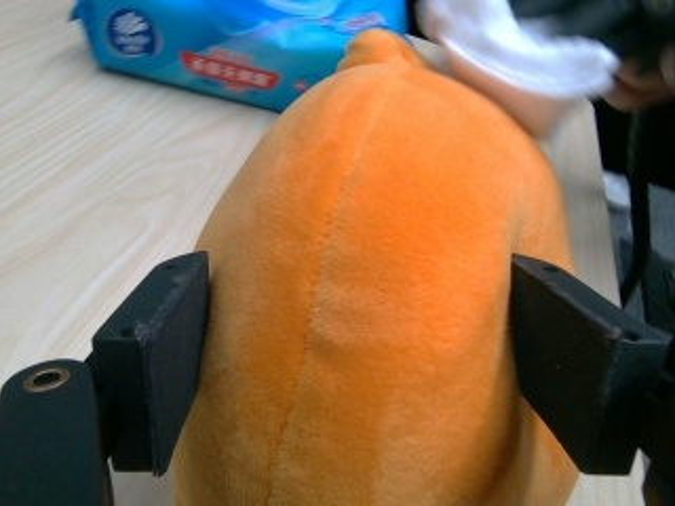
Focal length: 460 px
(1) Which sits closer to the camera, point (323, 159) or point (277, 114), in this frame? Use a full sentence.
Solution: Between point (323, 159) and point (277, 114), the one closer to the camera is point (323, 159).
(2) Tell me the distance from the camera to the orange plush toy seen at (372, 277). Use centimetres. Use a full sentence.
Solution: Seen from the camera, the orange plush toy seen at (372, 277) lies at a depth of 8.0 cm.
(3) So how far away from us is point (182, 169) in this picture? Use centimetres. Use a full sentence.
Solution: In camera coordinates, point (182, 169) has a depth of 24.0 cm.
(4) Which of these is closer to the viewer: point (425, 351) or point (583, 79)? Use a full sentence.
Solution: Comparing point (425, 351) and point (583, 79), the smaller distance from the camera belongs to point (425, 351).
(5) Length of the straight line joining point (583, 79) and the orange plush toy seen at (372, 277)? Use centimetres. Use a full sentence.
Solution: The 3D distance between point (583, 79) and the orange plush toy seen at (372, 277) comes to 8.4 cm.
